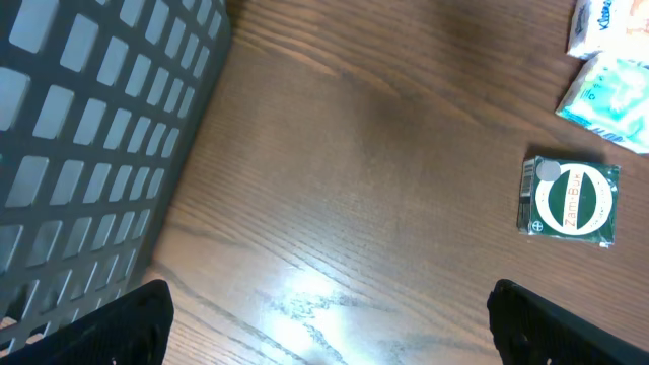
In the image from the wrist camera, what shift lines the gripper up on the mint-green packet at [604, 104]?
1: right: 216 millimeters, up: 16 millimeters 2: left: 216 millimeters, up: 16 millimeters
1
On which side, left or right, of the fingers is the green Zam-Buk box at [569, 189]?
1: left 2: right
2
How far away does the mint-green packet at [604, 104] sit from the point where this was shot?
1: 150 millimeters 2: 424 millimeters 3: 252 millimeters 4: 89 millimeters
3
Along the approach axis only, how far from the fingertips to the green Zam-Buk box?
1: 267 millimeters 2: 94 millimeters 3: 55 millimeters 4: 158 millimeters
4
